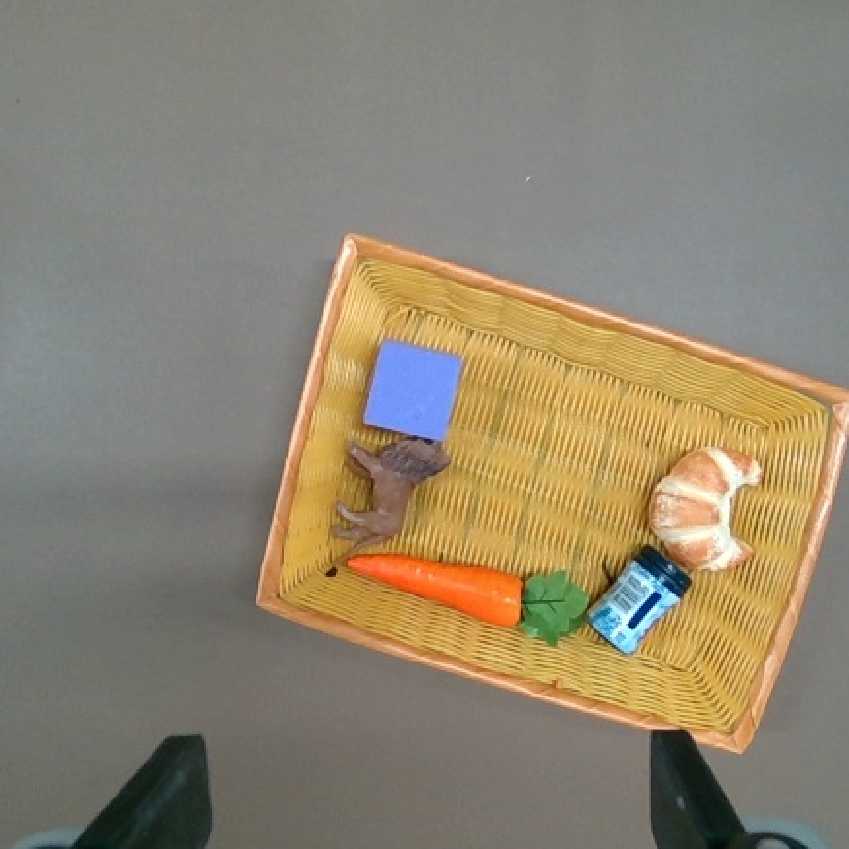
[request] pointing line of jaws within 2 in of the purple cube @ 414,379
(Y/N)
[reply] N
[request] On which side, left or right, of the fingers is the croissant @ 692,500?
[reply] right
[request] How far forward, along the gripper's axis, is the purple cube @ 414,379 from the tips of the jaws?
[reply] around 15 in
